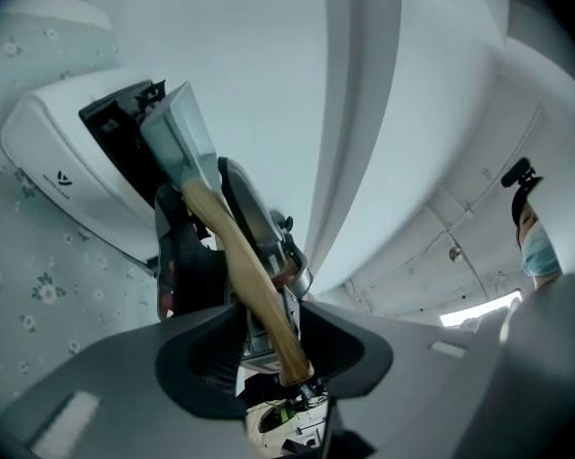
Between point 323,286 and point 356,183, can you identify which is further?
point 323,286

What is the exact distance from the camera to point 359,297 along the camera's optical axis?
12.468 feet

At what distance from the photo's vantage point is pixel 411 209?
60.12 inches

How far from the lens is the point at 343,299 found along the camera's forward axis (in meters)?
3.99

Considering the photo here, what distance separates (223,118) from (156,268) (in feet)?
1.52

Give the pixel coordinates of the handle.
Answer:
(240, 261)

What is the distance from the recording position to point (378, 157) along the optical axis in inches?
23.91

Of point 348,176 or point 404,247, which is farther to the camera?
point 404,247

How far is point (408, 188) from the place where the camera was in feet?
3.37

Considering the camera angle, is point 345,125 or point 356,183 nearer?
point 345,125

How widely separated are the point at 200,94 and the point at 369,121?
1.941 feet

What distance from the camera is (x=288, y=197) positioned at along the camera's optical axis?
0.81m

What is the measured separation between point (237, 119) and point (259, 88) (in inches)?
4.62

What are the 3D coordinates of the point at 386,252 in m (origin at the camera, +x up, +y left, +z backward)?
(-0.415, -1.816, -2.629)

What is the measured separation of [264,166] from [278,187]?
0.14m

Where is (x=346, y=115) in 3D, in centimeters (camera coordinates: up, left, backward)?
(47.0, -25.3, -54.4)

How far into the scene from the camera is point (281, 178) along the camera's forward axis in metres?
0.69

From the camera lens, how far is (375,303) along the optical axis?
3368 mm
